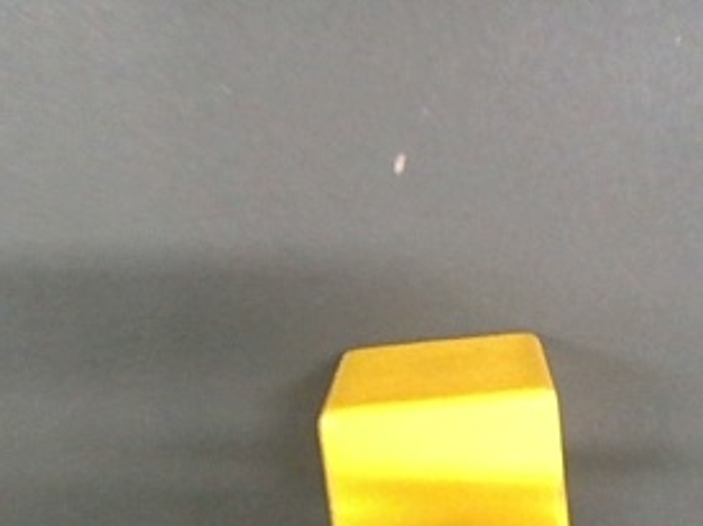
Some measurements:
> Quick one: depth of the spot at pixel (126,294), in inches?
10.3
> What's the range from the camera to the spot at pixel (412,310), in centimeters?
25.6
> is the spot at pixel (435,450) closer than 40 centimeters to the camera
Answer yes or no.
Yes
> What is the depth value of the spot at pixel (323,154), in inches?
9.9
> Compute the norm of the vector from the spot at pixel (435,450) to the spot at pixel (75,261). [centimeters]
11.2
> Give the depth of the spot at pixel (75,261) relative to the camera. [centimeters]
26.1
